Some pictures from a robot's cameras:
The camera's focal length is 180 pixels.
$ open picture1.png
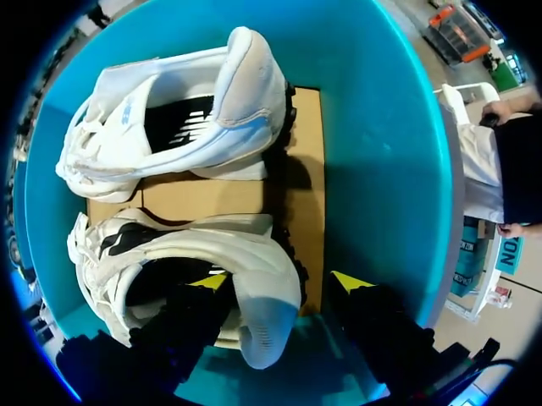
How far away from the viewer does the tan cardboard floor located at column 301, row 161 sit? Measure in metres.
~0.174 metres
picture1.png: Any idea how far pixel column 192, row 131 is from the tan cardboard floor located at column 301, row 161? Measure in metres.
~0.106 metres
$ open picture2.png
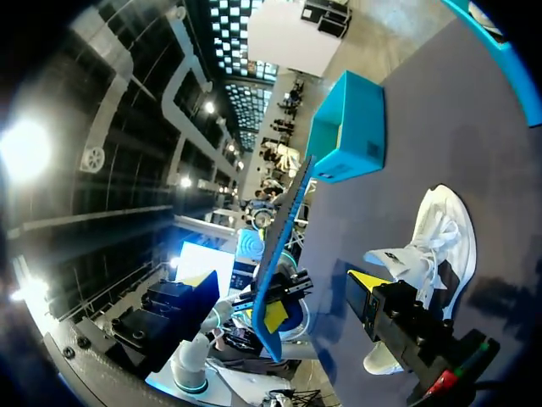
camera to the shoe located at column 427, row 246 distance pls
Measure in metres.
~0.159 metres
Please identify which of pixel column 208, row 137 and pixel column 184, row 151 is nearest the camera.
Pixel column 184, row 151
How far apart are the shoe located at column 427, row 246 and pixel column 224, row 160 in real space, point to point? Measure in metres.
~7.871 metres
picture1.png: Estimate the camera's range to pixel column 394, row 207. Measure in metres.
~0.075 metres
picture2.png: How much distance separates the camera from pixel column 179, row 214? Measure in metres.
~6.047 metres
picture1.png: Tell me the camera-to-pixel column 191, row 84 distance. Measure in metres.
~0.103 metres
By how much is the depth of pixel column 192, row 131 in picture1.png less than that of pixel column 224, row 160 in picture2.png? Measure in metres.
7.112 metres
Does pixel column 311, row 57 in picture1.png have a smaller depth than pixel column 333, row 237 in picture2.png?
Yes
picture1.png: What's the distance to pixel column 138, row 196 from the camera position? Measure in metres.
~0.160 metres
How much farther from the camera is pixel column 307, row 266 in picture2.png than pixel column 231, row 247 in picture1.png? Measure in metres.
0.747 metres
